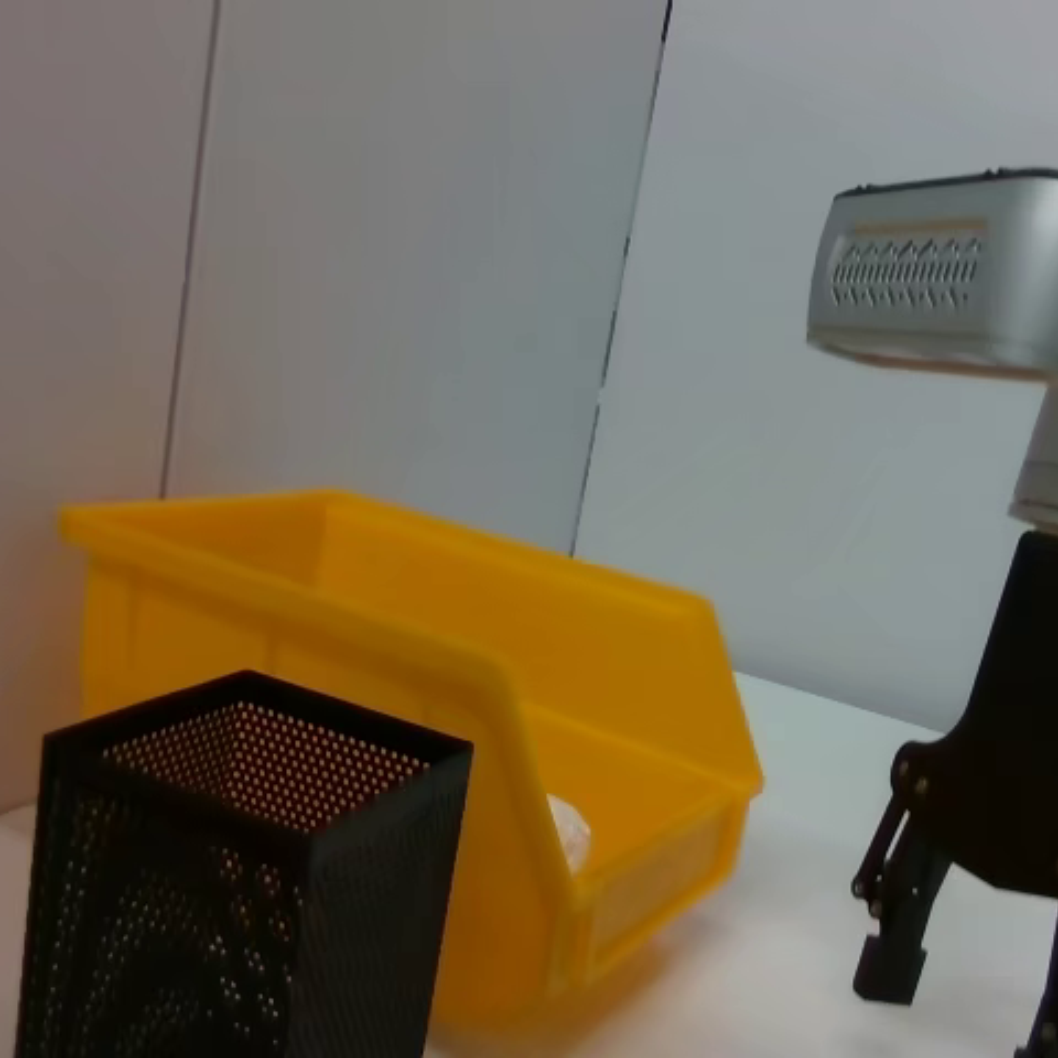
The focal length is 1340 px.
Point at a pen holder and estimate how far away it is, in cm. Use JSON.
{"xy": [236, 904], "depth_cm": 27.8}
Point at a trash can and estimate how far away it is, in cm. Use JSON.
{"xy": [413, 664], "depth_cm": 38.9}
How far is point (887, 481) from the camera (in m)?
0.82
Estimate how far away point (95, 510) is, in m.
0.46
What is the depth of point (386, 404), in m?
0.65
